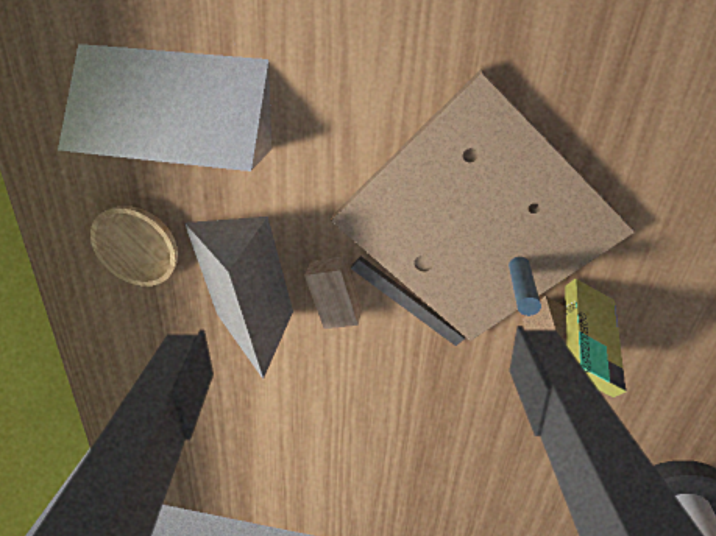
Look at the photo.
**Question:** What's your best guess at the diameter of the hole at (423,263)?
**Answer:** 16 mm

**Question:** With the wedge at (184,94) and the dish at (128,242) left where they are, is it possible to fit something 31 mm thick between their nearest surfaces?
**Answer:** Yes

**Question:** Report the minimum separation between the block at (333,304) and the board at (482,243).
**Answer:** 26 mm

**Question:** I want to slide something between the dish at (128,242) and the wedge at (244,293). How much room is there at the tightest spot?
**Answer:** 13 mm

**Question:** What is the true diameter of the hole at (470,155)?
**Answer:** 11 mm

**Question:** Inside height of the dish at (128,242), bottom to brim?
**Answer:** 17 mm

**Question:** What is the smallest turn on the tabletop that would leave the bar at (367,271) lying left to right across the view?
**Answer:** 38 deg

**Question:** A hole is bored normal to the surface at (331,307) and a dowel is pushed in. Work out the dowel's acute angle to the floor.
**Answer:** 90 deg

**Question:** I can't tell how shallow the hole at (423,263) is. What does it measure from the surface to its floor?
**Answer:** 4 mm

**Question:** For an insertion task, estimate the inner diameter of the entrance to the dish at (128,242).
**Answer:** 73 mm

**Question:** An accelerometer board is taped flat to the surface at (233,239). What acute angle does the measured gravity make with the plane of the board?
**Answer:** 0 deg

